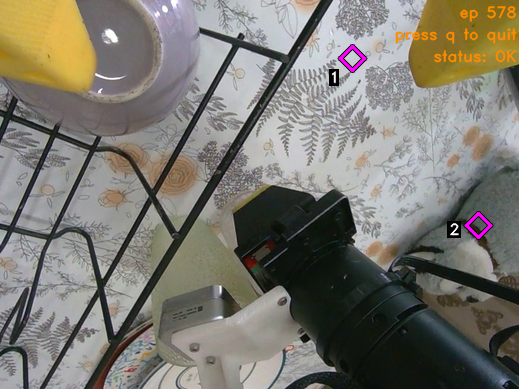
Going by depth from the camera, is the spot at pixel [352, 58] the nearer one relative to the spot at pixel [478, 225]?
yes
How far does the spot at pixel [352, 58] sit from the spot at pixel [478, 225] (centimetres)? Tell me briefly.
roughly 32.1cm
